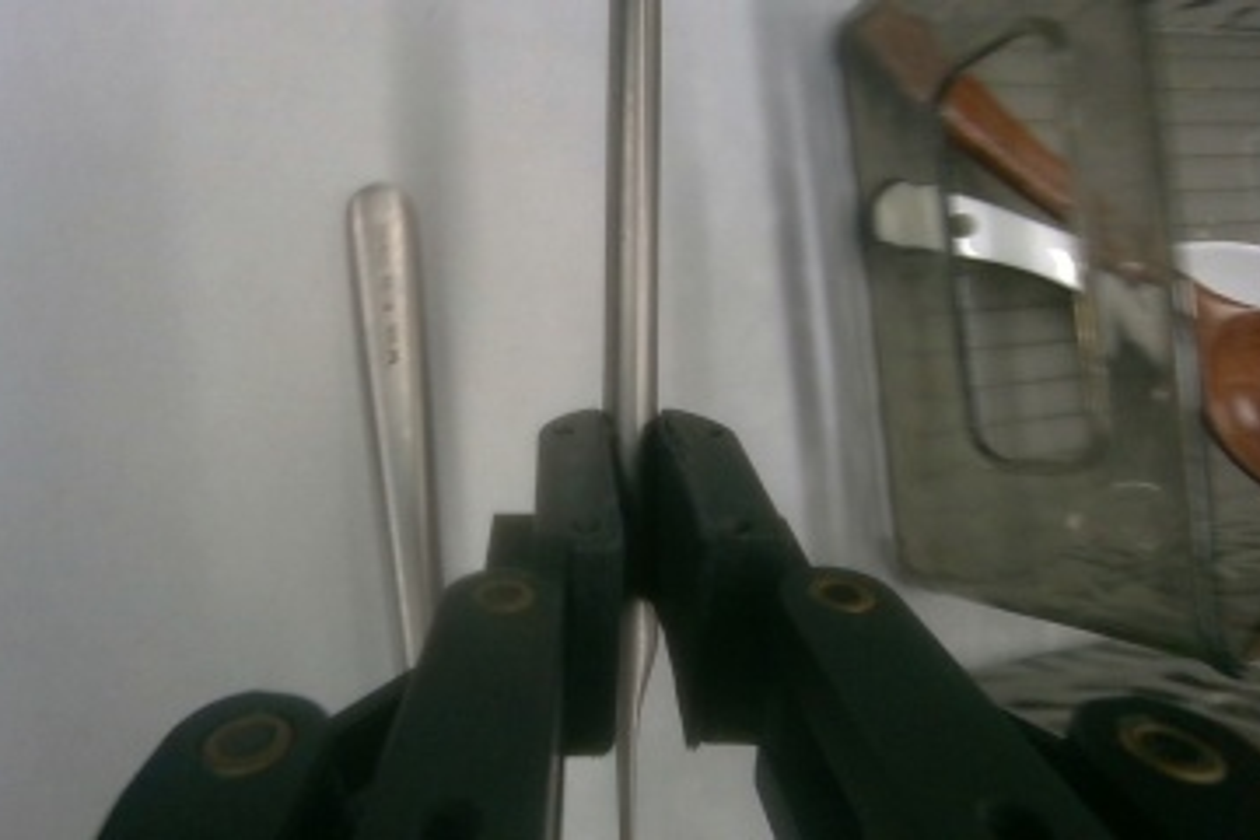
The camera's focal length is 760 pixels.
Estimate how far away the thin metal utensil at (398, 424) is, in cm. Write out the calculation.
Real size ≈ 1.2 cm
Edges: (371, 426), (427, 422)
Apparent size = √((427 - 371)² + (426 - 422)²) = 56 px
Depth = focal length × real size / apparent size = 760 × 1.2 / 56 = 16.3 cm
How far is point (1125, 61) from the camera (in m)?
0.124
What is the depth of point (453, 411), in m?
0.166
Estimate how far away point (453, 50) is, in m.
0.168
